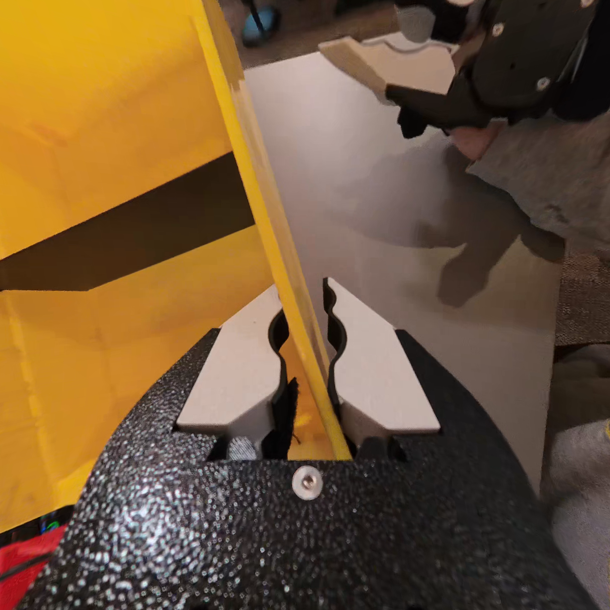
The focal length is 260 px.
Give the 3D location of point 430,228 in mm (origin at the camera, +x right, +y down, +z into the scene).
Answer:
(128, -78, 262)

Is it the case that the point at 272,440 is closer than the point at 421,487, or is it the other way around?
the point at 421,487

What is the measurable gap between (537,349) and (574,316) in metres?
0.856

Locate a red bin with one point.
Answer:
[23,561]

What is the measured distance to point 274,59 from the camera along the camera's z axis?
135.7cm

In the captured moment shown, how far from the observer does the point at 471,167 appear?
0.230 m

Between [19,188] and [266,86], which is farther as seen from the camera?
[266,86]

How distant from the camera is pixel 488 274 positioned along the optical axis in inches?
9.30

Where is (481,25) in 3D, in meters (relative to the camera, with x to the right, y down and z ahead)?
(0.120, -0.190, 0.174)

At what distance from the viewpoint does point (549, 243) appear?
0.224 meters

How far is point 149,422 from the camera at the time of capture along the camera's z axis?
6.4 centimetres

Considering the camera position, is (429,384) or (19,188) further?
(19,188)

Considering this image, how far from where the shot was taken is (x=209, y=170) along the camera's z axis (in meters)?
0.127

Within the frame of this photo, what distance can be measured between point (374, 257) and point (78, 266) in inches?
9.96

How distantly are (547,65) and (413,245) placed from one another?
0.142m

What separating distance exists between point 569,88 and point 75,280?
0.353m

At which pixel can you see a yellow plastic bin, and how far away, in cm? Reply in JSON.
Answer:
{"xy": [99, 99], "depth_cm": 19.1}

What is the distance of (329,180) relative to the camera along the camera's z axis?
31.5 cm

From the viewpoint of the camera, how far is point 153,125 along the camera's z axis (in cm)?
19.6

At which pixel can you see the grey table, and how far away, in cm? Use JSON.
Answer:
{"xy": [363, 165], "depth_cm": 30.2}
